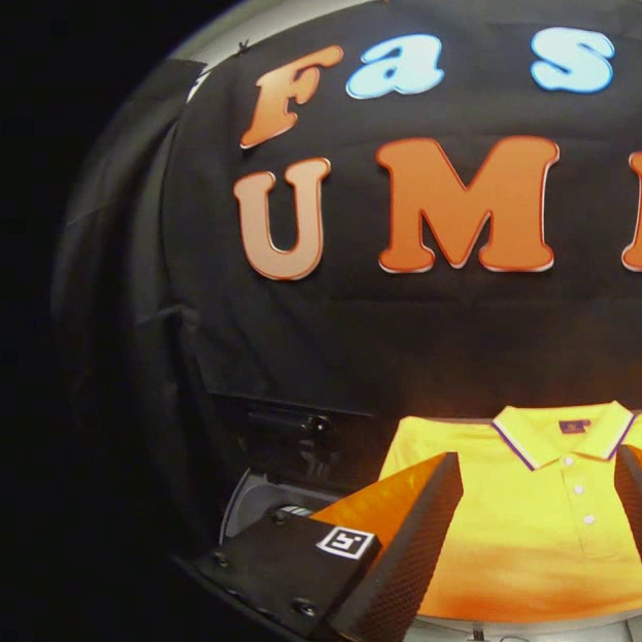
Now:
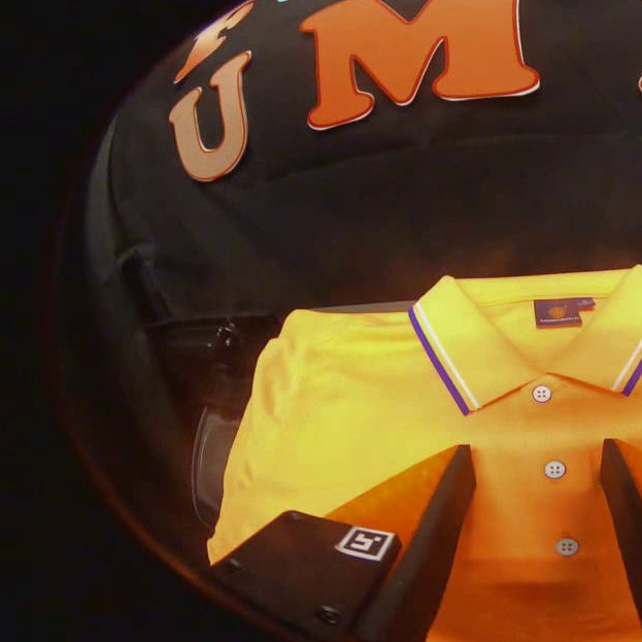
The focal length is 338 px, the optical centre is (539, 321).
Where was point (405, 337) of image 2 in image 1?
[489, 437]
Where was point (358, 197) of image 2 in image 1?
[409, 331]
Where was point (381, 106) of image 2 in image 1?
[439, 264]
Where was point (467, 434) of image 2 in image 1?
[532, 481]
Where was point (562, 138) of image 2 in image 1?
[565, 302]
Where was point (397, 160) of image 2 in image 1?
[445, 308]
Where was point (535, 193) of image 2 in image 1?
[544, 342]
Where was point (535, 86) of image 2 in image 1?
[549, 263]
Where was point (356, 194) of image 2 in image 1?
[408, 328]
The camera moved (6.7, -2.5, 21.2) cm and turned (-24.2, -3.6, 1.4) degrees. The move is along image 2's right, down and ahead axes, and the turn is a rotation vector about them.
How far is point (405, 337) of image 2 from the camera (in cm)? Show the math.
Same point in image 1: (489, 437)
Lens distortion: too large to triangulate
Depth by eye ≈ 22.7 cm
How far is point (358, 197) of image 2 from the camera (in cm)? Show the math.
Same point in image 1: (409, 331)
Lens distortion: too large to triangulate
Depth by eye ≈ 51.7 cm
